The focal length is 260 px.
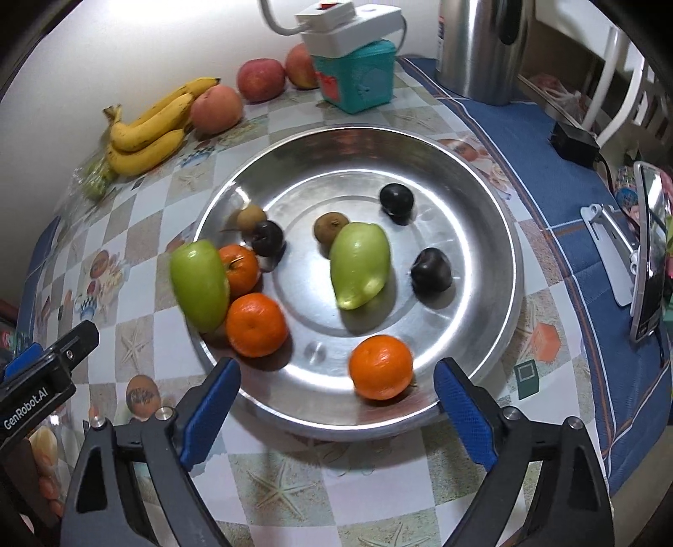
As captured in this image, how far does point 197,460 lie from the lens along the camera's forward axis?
60 millimetres

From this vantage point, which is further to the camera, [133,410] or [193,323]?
[133,410]

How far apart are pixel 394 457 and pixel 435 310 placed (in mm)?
100

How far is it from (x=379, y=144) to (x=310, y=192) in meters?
0.074

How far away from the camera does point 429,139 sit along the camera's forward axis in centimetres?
17.6

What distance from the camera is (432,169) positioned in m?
0.184

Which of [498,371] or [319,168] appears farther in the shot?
[319,168]

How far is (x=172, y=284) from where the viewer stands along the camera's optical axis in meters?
0.133

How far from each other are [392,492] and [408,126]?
12.86 inches

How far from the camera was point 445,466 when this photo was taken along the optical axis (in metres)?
0.125

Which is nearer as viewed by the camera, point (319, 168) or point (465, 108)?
point (319, 168)

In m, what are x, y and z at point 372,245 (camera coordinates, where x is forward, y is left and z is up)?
(0.147, -0.021, 0.025)

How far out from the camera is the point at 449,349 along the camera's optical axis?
0.149 meters

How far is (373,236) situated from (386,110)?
20.9cm

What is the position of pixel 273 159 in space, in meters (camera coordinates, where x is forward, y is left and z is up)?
(0.199, 0.054, 0.112)

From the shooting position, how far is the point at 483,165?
20.0cm

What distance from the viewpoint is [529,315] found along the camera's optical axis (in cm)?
15.0

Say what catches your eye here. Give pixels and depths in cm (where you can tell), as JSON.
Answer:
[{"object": "teal box", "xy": [358, 78], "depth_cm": 20.4}, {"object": "steel kettle", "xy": [480, 51]}, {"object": "round steel tray", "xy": [475, 177], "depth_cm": 15.9}, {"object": "stand", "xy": [650, 253]}]
